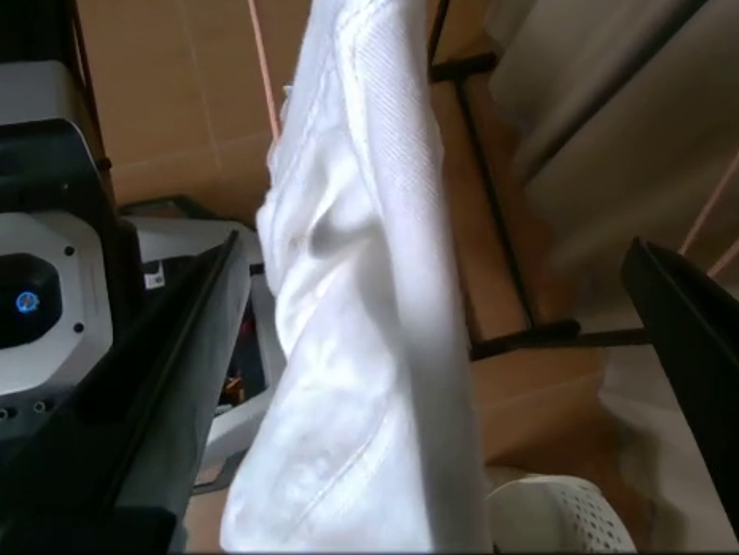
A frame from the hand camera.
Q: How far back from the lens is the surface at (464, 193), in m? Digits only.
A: 1.386
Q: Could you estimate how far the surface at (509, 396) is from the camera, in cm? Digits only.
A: 127.6
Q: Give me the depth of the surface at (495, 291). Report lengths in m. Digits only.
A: 1.355
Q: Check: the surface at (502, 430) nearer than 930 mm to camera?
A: no
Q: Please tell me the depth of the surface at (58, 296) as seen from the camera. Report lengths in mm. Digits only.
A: 417
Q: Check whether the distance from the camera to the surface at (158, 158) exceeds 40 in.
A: yes
